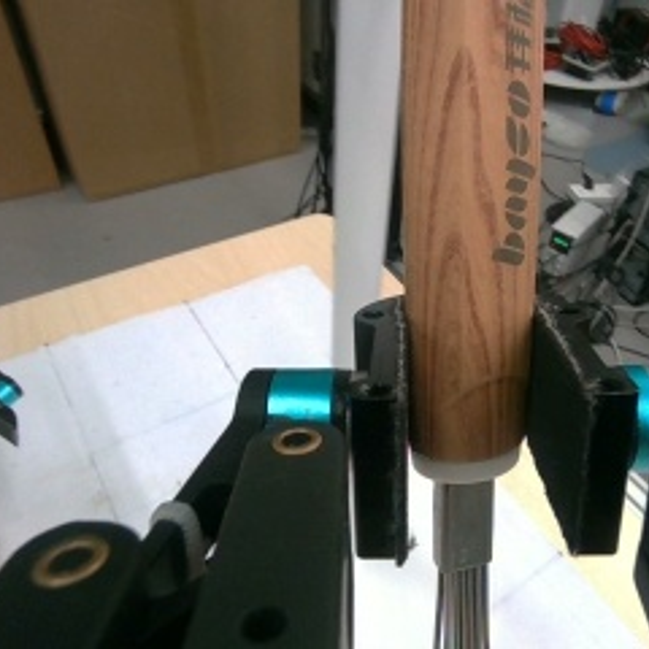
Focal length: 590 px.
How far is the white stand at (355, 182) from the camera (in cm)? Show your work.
Real size ≈ 1.9 cm
Edge pixels: (334, 182), (391, 184)
Size in the image = sqrt((391 - 334)^2 + (184 - 182)^2) = 57 px
Distance = focal length * real size / size in the image = 590 * 1.9 / 57 = 19.7 cm
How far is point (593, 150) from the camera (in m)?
2.344
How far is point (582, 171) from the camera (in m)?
2.118
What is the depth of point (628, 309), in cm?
165.2
